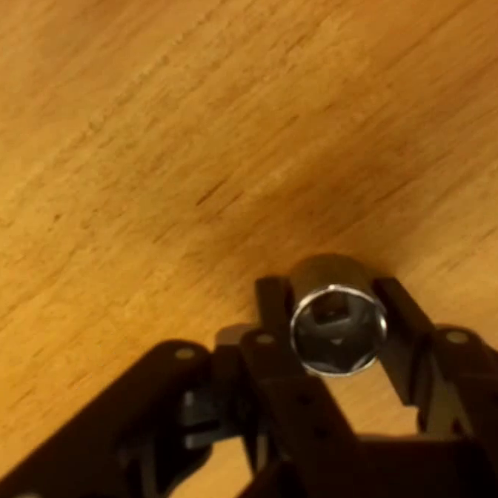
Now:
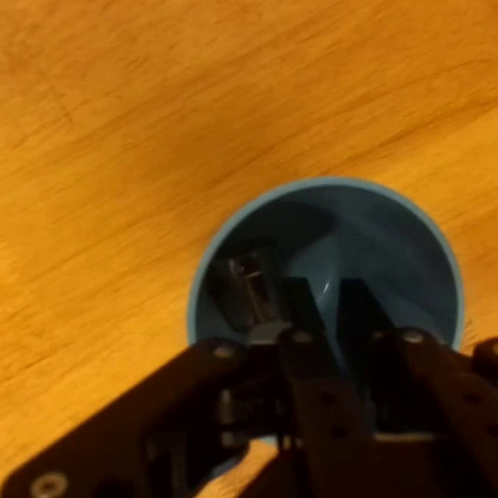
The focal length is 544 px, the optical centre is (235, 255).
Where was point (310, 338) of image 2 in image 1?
on the gripper
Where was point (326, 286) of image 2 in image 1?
moved
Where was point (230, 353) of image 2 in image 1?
on the gripper
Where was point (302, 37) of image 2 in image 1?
out of view
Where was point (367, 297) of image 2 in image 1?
on the gripper
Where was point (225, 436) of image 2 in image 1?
on the gripper
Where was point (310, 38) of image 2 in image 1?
out of view
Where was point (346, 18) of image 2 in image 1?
out of view
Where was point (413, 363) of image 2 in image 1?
on the gripper
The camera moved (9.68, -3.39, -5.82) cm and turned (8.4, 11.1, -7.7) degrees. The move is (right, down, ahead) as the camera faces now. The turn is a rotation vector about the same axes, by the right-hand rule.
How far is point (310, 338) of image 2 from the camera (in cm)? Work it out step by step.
Match in image 1: it moves with the camera, so can't triangulate
Depth ~ 12.6 cm
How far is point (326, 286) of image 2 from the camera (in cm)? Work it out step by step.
Match in image 1: it moved, so can't triangulate
Depth ~ 21.8 cm
